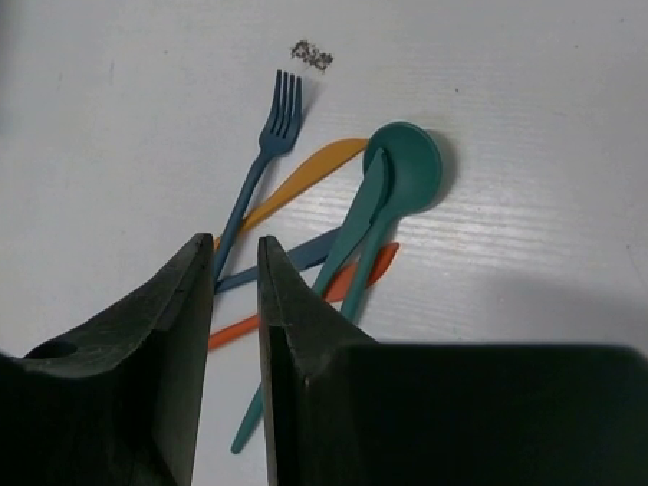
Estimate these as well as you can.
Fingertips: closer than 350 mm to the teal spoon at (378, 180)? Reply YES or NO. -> YES
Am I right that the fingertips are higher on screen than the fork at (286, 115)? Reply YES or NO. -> NO
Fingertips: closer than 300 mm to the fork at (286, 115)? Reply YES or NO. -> YES
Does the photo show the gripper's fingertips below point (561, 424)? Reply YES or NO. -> NO
